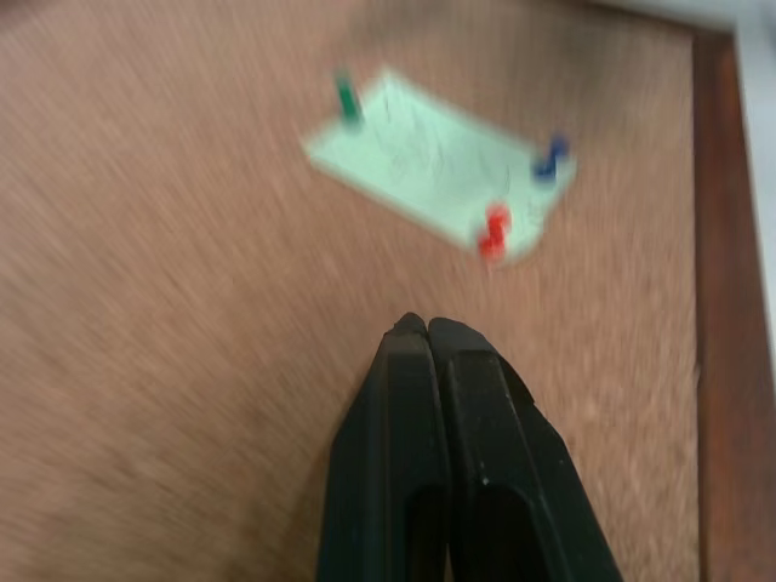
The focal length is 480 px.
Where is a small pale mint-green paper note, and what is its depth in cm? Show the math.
Pixel: (424, 158)
Opposite edges: (357, 125), (544, 217)
Span in the image = √((544 − 357)² + (217 − 125)²) = 208 px
Actual span ≈ 6.9 cm
Distance from the camera = focal length × actual span ÷ span in the image = 480 × 6.9 ÷ 208 = 15.9 cm
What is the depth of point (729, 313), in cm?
13.0
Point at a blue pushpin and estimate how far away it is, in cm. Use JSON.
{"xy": [546, 166], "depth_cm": 15.9}
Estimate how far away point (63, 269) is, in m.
0.12
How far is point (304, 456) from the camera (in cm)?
10.1
